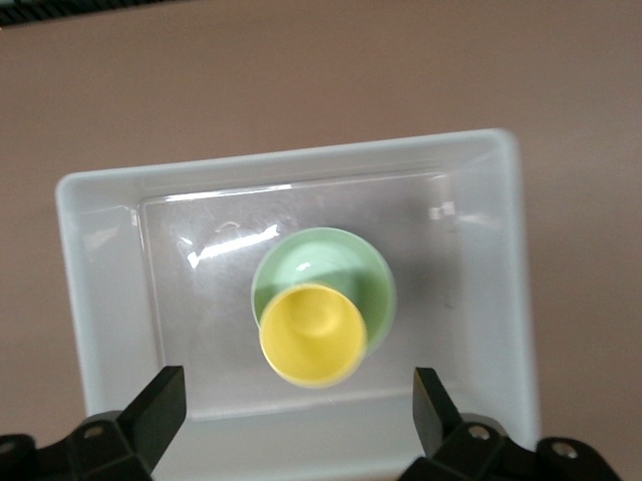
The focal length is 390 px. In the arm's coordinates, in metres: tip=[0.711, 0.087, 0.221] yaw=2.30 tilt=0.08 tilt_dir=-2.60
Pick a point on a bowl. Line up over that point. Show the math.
Bowl: pixel (322, 263)
Where the gripper would land: (309, 314)
Gap right in the picture ≈ 0.012 m
Gap up in the picture ≈ 0.043 m
Picture right, in the arm's axes = (cos(yaw), sin(yaw)) = (cos(2.30), sin(2.30)) = (-0.666, 0.746)
Picture up, in the arm's axes = (-sin(yaw), cos(yaw)) = (-0.746, -0.666)
Move = gap right × picture right + gap up × picture up = 0.012 × (-0.666, 0.746) + 0.043 × (-0.746, -0.666) = (-0.040, -0.020) m
New position = tip + move = (0.711, 0.087) + (-0.040, -0.020) = (0.671, 0.067) m
Distance to move = √((-0.040)² + (-0.020)²) = 0.045 m
Lined up before the move (within 0.02 m)? 0.045 ≥ 0.02, so no
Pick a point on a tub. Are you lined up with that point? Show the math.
Tub: pixel (100, 301)
Where the gripper would land: (309, 314)
Gap right in the picture ≈ -0.165 m
Gap up in the picture ≈ 0.020 m
Picture right, in the arm's axes = (cos(yaw), sin(yaw)) = (cos(2.30), sin(2.30)) = (-0.666, 0.746)
Picture up, in the arm's axes = (-sin(yaw), cos(yaw)) = (-0.746, -0.666)
Move = gap right × picture right + gap up × picture up = -0.165 × (-0.666, 0.746) + 0.020 × (-0.746, -0.666) = (0.095, -0.136) m
New position = tip + move = (0.711, 0.087) + (0.095, -0.136) = (0.806, -0.049) m
Distance to move = √(0.095² + (-0.136)²) = 0.166 m
Lined up (within 0.02 m)? 0.166 ≥ 0.02, so no
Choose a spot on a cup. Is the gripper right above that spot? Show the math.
Cup: pixel (311, 334)
Where the gripper would land: (309, 314)
Gap right in the picture ≈ 0.000 m
Gap up in the picture ≈ -0.018 m
Picture right, in the arm's axes = (cos(yaw), sin(yaw)) = (cos(2.30), sin(2.30)) = (-0.666, 0.746)
Picture up, in the arm's axes = (-sin(yaw), cos(yaw)) = (-0.746, -0.666)
Move = gap right × picture right + gap up × picture up = 0.000 × (-0.666, 0.746) + (-0.018) × (-0.746, -0.666) = (0.013, 0.012) m
New position = tip + move = (0.711, 0.087) + (0.013, 0.012) = (0.724, 0.099) m
Distance to move = √(0.013² + 0.012²) = 0.018 m
Lined up (within 0.02 m)? 0.018 < 0.02, so yes
